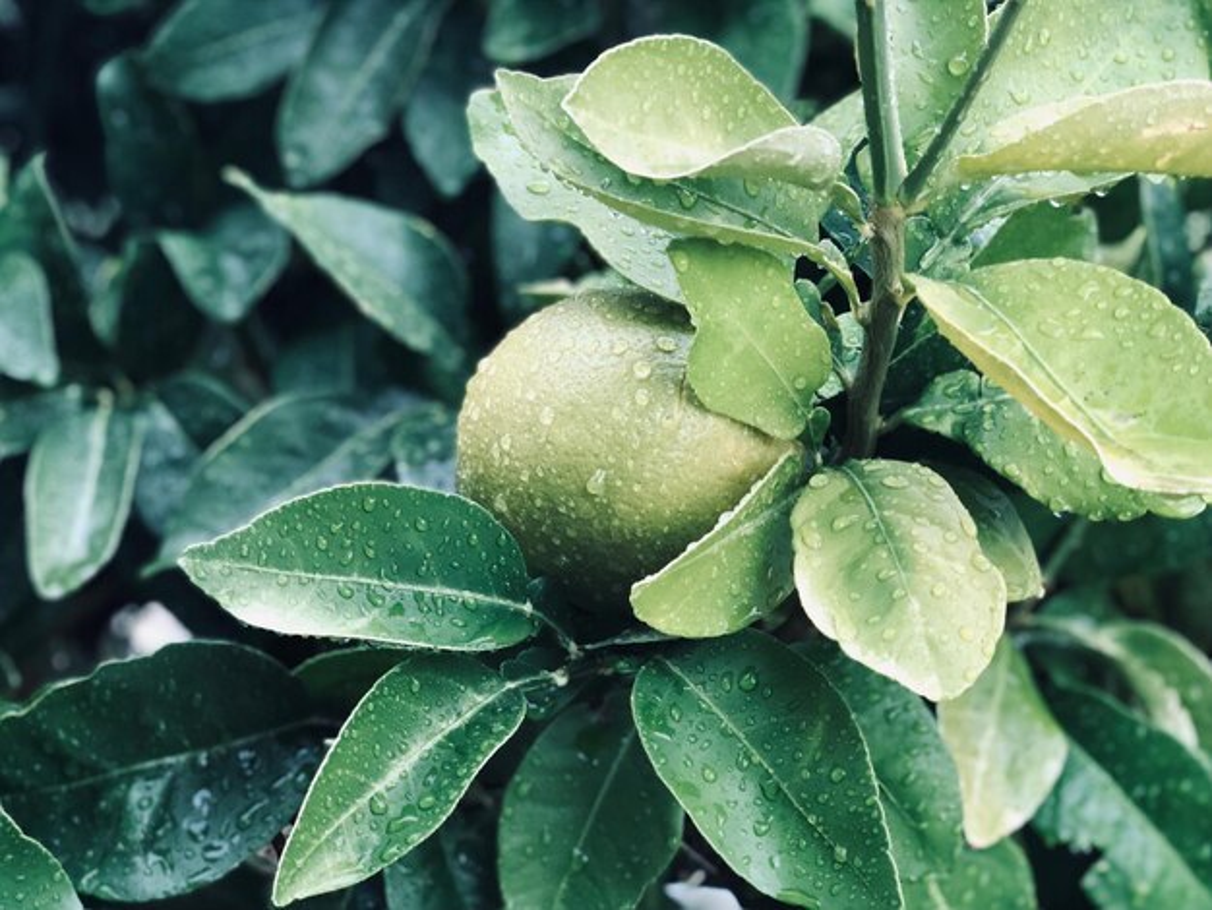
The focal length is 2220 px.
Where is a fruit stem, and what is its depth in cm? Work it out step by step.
Location: (878, 332)
Endpoints: (858, 457), (895, 206)
Size in pixels = sqrt((895 - 858)^2 + (457 - 206)^2) = 254 px
Real size ≈ 5.1 cm
Distance from the camera = focal length * real size / size in pixels = 2220 * 5.1 / 254 = 44.6 cm
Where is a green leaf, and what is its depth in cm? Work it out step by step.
Location: (374, 570)
Endpoints: (181, 558), (525, 581)
Size in pixels = sqrt((525 - 181)^2 + (581 - 558)^2) = 345 px
Real size ≈ 7.1 cm
Distance from the camera = focal length * real size / size in pixels = 2220 * 7.1 / 345 = 45.7 cm
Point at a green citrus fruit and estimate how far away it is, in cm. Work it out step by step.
Location: (603, 442)
Endpoints: (529, 318), (668, 558)
Size in pixels = sqrt((668 - 529)^2 + (558 - 318)^2) = 277 px
Real size ≈ 5.6 cm
Distance from the camera = focal length * real size / size in pixels = 2220 * 5.6 / 277 = 44.9 cm
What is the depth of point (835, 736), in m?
0.449
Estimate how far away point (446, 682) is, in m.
0.457
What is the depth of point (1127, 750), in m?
0.592
